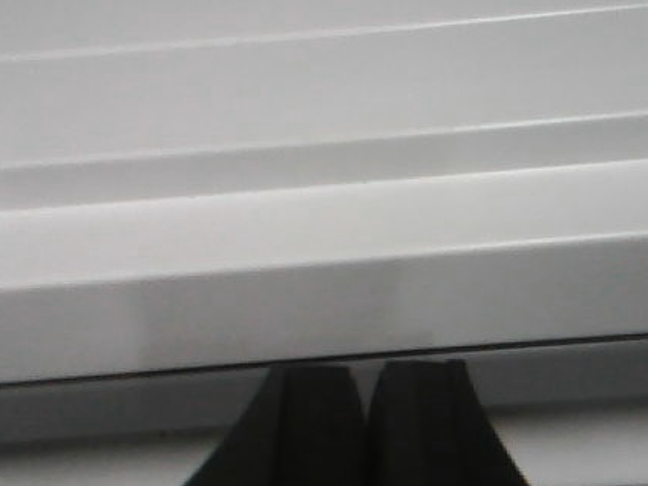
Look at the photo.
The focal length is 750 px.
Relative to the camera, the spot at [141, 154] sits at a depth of 16.7cm.
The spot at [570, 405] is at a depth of 16.9cm.
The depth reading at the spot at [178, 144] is 16.9cm.
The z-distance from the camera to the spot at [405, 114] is 17.3cm.
